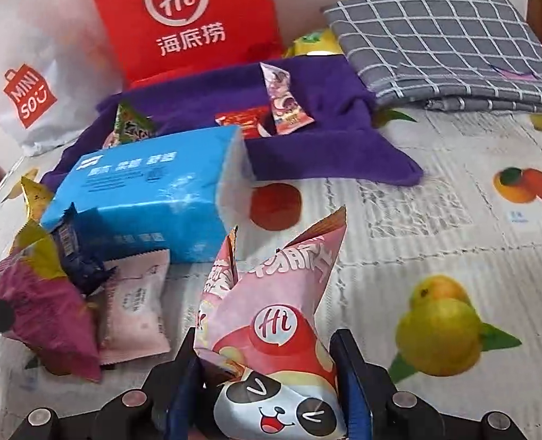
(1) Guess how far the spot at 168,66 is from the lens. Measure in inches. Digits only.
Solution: 16.3
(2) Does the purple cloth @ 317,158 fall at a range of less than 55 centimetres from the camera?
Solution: Yes.
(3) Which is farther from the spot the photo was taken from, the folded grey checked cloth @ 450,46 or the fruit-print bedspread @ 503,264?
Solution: folded grey checked cloth
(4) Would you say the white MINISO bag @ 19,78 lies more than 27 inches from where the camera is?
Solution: No.
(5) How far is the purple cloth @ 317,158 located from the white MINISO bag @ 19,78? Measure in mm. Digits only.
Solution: 463
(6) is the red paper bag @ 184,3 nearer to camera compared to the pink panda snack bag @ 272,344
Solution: No.
